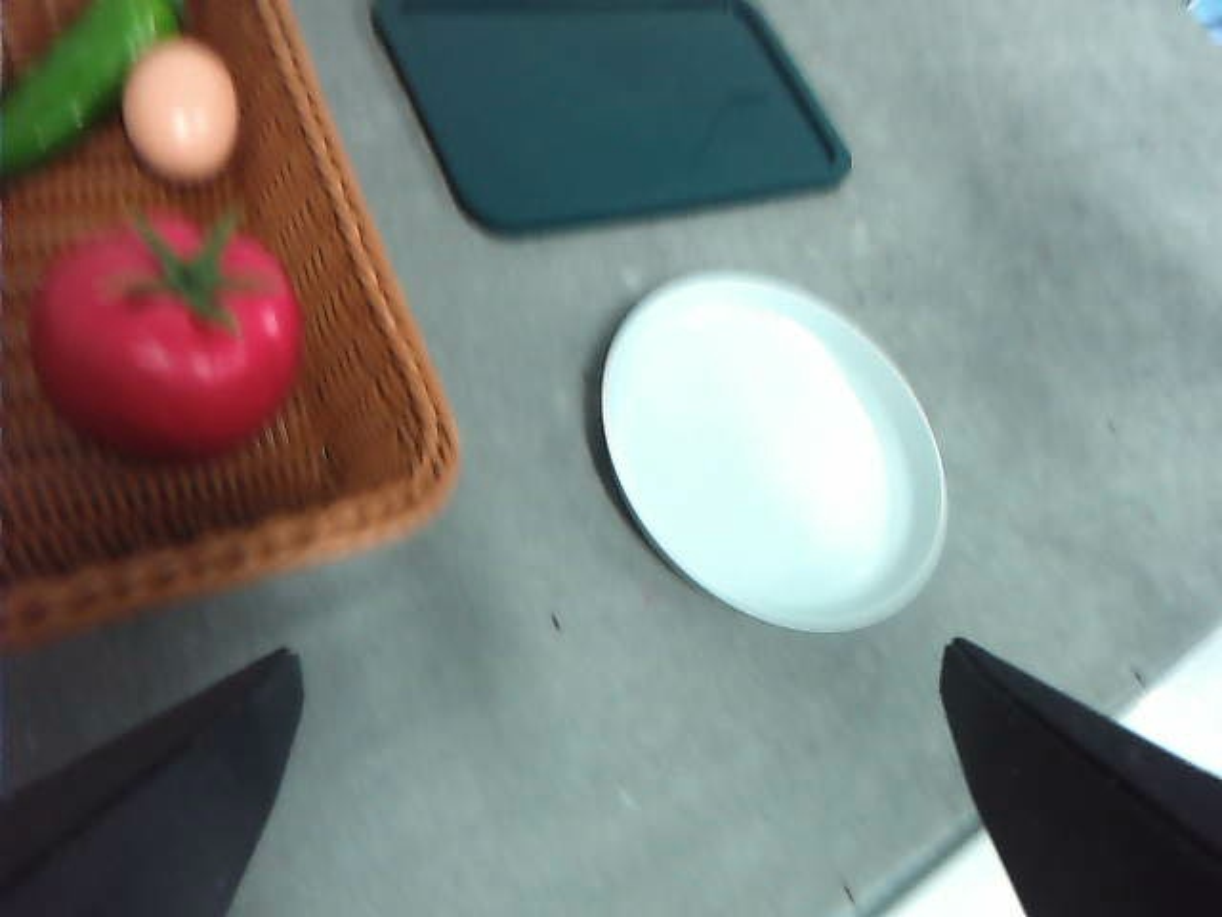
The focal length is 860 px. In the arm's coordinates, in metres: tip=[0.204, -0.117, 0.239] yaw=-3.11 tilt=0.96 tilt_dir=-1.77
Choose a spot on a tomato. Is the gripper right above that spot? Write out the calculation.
Tomato: at (165, 344)
Going straight down, the gripper lands at: (428, 875)
Offset right in the picture: about -0.108 m
Offset up in the picture: about 0.132 m
Picture right, in the arm's axes = (cos(yaw), sin(yaw)) = (cos(-3.11), sin(-3.11)) = (-1.000, -0.032)
Picture up, in the arm's axes = (-sin(yaw), cos(yaw)) = (0.032, -1.000)
Move = offset right * picture right + offset up * picture up = -0.108 * (-1.000, -0.032) + 0.132 * (0.032, -1.000) = (0.112, -0.129) m
New position = tip + move = (0.204, -0.117) + (0.112, -0.129) = (0.316, -0.246) m
Distance to move = sqrt(0.112^2 + (-0.129)^2) = 0.171 m
Lined up (within 0.02 m)? 0.171 >= 0.02, so no
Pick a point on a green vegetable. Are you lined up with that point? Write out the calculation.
Green vegetable: at (77, 79)
Going straight down, the gripper lands at: (428, 875)
Offset right in the picture: about -0.179 m
Offset up in the picture: about 0.271 m
Picture right, in the arm's axes = (cos(yaw), sin(yaw)) = (cos(-3.11), sin(-3.11)) = (-1.000, -0.032)
Picture up, in the arm's axes = (-sin(yaw), cos(yaw)) = (0.032, -1.000)
Move = offset right * picture right + offset up * picture up = -0.179 * (-1.000, -0.032) + 0.271 * (0.032, -1.000) = (0.188, -0.265) m
New position = tip + move = (0.204, -0.117) + (0.188, -0.265) = (0.392, -0.382) m
Distance to move = sqrt(0.188^2 + (-0.265)^2) = 0.325 m
Lined up (within 0.02 m)? 0.325 >= 0.02, so no
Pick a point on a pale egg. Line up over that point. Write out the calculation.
Pale egg: at (182, 107)
Going straight down, the gripper lands at: (428, 875)
Offset right in the picture: about -0.137 m
Offset up in the picture: about 0.261 m
Picture right, in the arm's axes = (cos(yaw), sin(yaw)) = (cos(-3.11), sin(-3.11)) = (-1.000, -0.032)
Picture up, in the arm's axes = (-sin(yaw), cos(yaw)) = (0.032, -1.000)
Move = offset right * picture right + offset up * picture up = -0.137 * (-1.000, -0.032) + 0.261 * (0.032, -1.000) = (0.145, -0.257) m
New position = tip + move = (0.204, -0.117) + (0.145, -0.257) = (0.349, -0.374) m
Distance to move = sqrt(0.145^2 + (-0.257)^2) = 0.295 m
Lined up already (within 0.02 m)? 0.295 >= 0.02, so no
